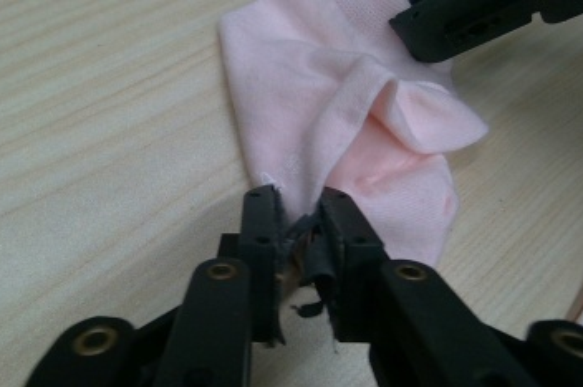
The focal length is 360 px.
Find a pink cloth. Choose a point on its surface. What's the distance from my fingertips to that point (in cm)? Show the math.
Where the fingertips would meet: at (294, 222), depth ≈ 11.4 cm
Pink cloth: at (351, 113), depth ≈ 9.8 cm
Ahead = object depth - fingertip depth = 9.8 - 11.4 = -1.6 cm
Right of the fingertips ≈ 1.4 cm
Down from the fingertips ≈ -3.1 cm
Total distance = √(ahead² + right² + down²) = √((-1.6)² + 1.4² + (-3.1)²) = 3.8 cm
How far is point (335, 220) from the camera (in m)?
0.078
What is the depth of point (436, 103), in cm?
12.2
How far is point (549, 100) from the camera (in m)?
0.154
